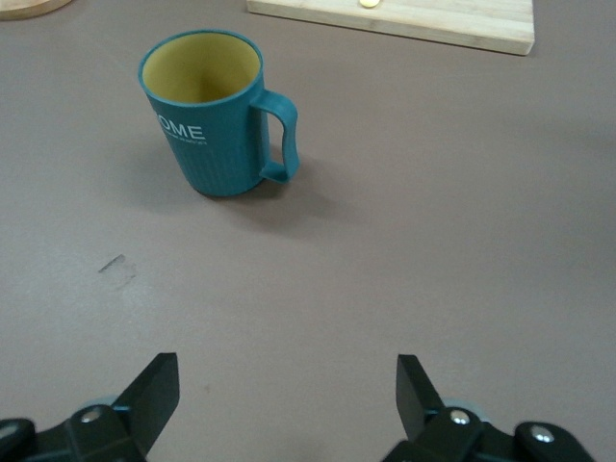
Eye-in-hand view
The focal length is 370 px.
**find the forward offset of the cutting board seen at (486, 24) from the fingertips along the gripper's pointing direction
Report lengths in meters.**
0.276

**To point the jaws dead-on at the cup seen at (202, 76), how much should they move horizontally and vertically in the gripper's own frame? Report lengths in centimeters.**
left by 7.5 and up by 17.4

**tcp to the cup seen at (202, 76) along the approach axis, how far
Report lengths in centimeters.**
14.2

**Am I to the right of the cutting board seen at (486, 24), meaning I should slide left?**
no

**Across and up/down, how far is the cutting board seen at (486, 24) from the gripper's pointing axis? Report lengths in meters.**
right by 0.207 and up by 0.275

